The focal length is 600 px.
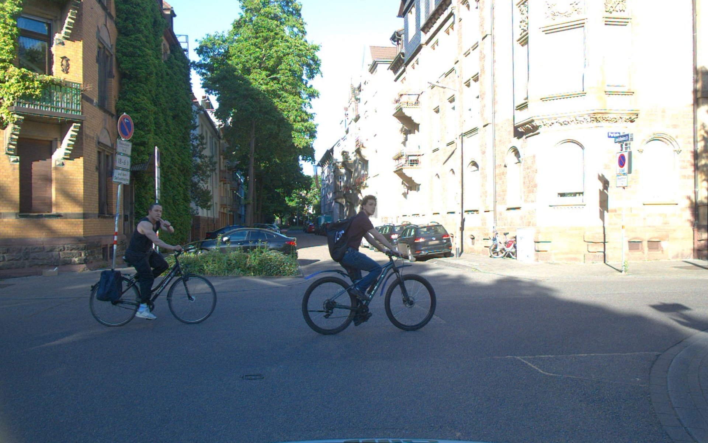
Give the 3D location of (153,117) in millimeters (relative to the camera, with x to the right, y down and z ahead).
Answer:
(-9189, -4230, 26497)

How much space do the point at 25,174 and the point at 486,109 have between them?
17.2 meters

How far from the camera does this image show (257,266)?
59.5ft

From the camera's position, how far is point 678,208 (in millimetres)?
19982

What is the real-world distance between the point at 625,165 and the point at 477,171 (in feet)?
34.9

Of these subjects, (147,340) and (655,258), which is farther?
(655,258)

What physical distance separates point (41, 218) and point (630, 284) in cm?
1574

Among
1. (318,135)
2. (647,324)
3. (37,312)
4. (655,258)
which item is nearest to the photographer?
(647,324)

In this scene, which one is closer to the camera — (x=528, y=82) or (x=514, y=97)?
(x=528, y=82)

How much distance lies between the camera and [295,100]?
127ft

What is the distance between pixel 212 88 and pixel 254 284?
34.7 metres

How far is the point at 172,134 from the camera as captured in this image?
31.5 meters

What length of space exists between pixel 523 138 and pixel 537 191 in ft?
7.15

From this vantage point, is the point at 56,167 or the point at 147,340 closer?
the point at 147,340

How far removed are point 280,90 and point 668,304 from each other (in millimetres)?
32275

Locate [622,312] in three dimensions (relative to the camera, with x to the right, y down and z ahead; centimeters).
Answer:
(419, 144, 950)

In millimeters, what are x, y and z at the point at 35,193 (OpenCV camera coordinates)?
(-9353, -671, 17200)

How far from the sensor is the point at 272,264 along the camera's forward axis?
59.3 feet

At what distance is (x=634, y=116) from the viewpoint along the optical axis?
764 inches

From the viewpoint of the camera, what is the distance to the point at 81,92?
17.3 m

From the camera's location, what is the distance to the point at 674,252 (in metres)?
19.8

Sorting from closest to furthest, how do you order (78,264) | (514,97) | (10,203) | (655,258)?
1. (10,203)
2. (78,264)
3. (655,258)
4. (514,97)

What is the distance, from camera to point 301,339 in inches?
293
